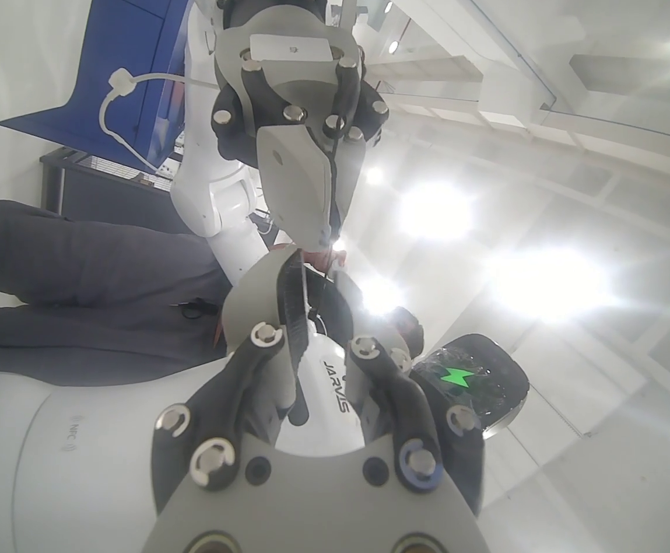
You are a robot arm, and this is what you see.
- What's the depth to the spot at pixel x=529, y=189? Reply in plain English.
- About 4.87 metres from the camera.
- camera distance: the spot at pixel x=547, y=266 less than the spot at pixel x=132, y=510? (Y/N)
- N
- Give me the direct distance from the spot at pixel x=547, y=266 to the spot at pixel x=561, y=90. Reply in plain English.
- roughly 2.88 metres
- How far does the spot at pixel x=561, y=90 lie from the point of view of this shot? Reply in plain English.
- It's roughly 4.40 metres from the lens.
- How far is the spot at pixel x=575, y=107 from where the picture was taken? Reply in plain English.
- Approximately 4.57 metres.
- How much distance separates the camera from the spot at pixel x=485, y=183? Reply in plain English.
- 5.38 metres.
